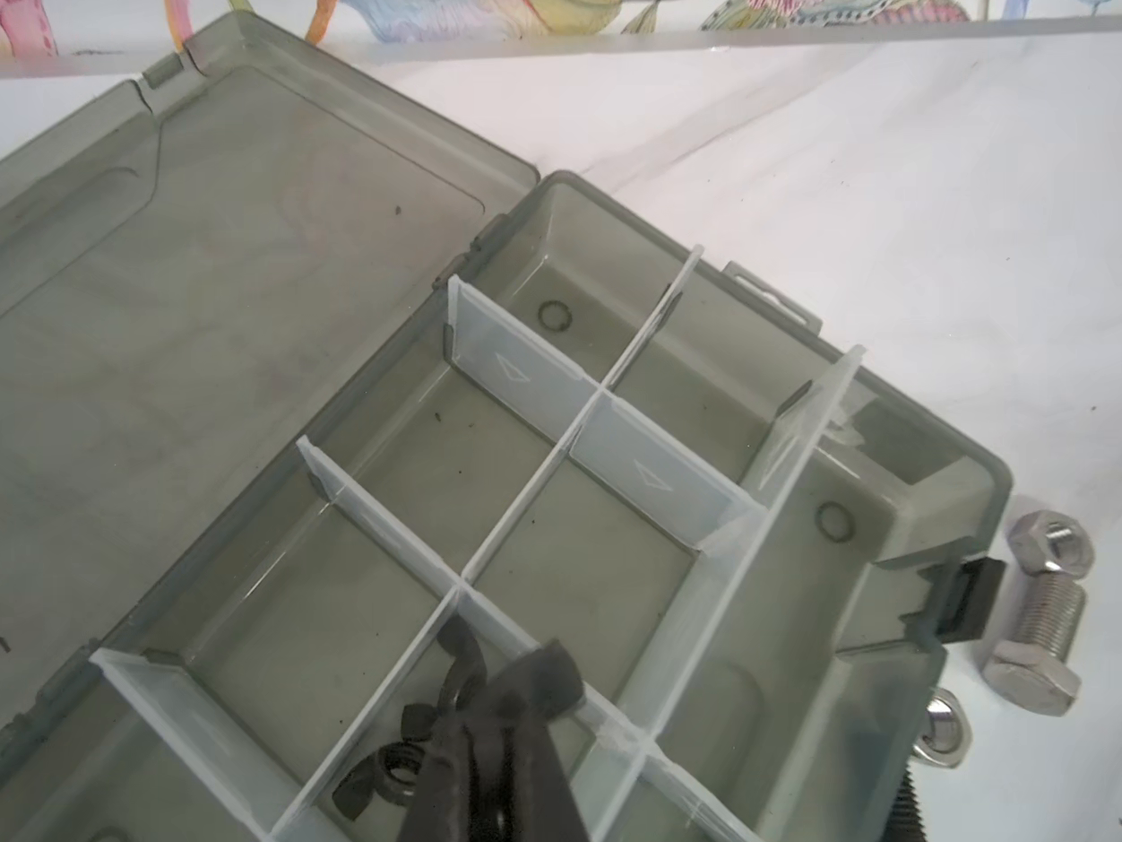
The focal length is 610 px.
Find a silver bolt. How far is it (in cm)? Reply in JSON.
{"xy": [1031, 675], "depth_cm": 21.1}
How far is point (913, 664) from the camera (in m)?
0.186
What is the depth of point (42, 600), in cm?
20.2
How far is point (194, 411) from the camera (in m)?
0.240
